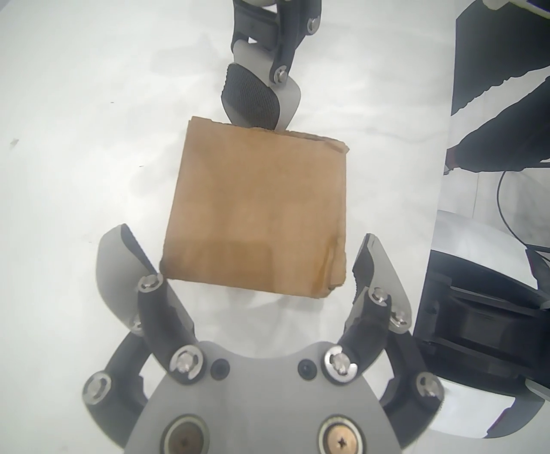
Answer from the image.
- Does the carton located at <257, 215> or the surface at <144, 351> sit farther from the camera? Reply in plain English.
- Of the carton located at <257, 215> and the surface at <144, 351>, the camera is farther from the carton located at <257, 215>.
